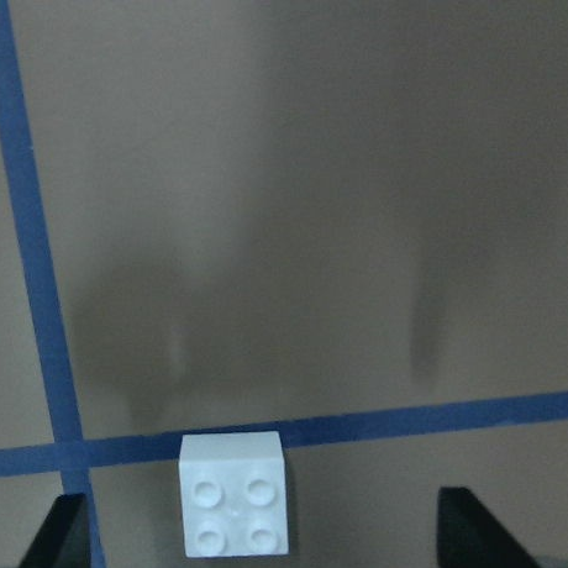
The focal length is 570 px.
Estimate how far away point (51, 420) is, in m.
0.187
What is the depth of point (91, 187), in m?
0.173
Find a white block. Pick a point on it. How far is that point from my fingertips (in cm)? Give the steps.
Where the fingertips would meet: at (258, 504), depth ≈ 16.0 cm
White block: at (231, 474), depth ≈ 16.9 cm
Ahead = object depth - fingertip depth = 16.9 - 16.0 = 0.9 cm
Right of the fingertips ≈ -0.7 cm
Down from the fingertips ≈ -0.5 cm
Straight-line distance = √(ahead² + right² + down²) = √(0.9² + (-0.7)² + (-0.5)²) = 1.2 cm
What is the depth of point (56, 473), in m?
0.191
